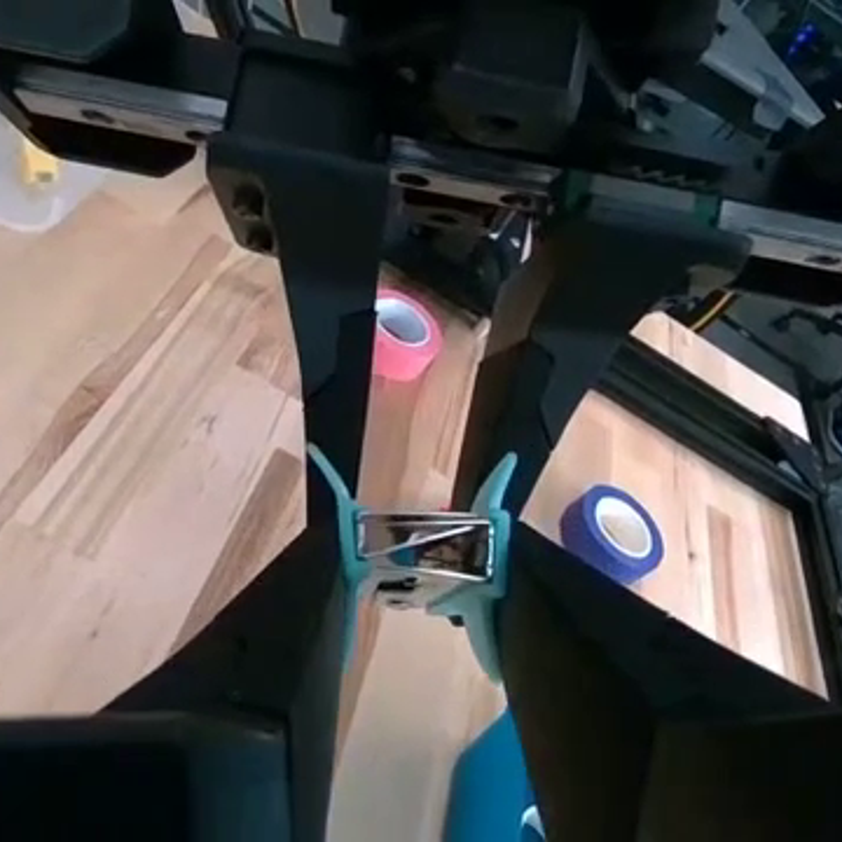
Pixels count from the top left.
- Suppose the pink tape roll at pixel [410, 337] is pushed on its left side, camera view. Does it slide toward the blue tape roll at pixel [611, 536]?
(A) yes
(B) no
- A
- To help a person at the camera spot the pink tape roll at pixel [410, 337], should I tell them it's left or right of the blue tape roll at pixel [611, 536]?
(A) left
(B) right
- A
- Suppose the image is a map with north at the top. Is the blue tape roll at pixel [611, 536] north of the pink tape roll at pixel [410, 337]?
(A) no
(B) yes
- A
